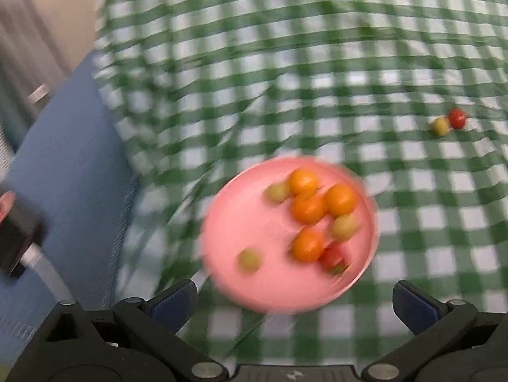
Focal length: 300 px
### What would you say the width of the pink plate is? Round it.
20 centimetres

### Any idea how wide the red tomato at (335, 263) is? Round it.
3 centimetres

